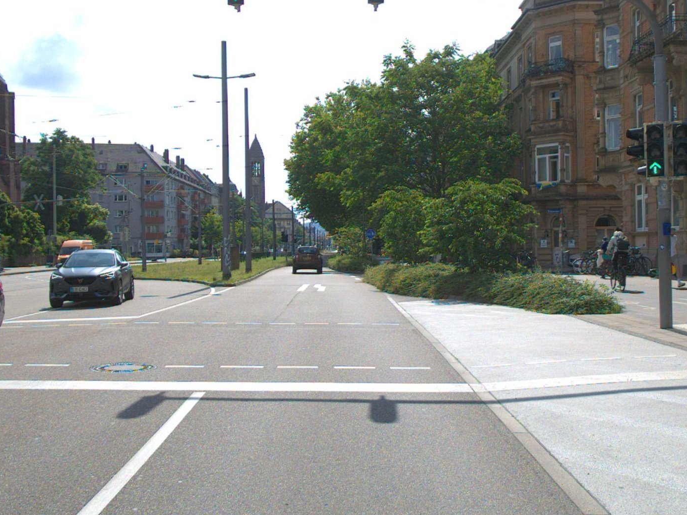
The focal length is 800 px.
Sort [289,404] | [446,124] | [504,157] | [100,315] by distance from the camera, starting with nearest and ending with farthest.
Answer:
[289,404]
[100,315]
[504,157]
[446,124]

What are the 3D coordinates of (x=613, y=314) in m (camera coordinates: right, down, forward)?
(5.27, 1.06, 15.49)

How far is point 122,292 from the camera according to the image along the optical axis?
22.6m

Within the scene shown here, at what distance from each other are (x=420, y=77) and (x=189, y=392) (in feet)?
168

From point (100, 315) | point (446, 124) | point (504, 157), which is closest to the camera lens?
point (100, 315)

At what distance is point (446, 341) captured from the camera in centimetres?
1267

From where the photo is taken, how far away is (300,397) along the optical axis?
801 cm

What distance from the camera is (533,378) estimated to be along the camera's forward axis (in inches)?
354

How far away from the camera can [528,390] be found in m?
8.23

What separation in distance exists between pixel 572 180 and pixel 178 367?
144 ft

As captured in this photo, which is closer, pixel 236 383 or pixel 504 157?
pixel 236 383

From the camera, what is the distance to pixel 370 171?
52.0m

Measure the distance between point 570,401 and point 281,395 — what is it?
284 cm

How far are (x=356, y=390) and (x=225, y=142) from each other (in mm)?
27022

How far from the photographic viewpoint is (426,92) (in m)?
54.1

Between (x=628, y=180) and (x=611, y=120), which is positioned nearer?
(x=628, y=180)

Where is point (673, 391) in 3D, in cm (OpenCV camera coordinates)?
(320, 124, 772)

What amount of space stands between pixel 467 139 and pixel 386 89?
24.5 ft

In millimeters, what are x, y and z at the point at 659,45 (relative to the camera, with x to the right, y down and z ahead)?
(5178, -3303, 12932)

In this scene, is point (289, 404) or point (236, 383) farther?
point (236, 383)

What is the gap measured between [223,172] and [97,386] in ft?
86.5

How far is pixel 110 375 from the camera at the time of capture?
30.4ft

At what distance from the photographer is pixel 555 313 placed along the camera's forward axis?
1634cm
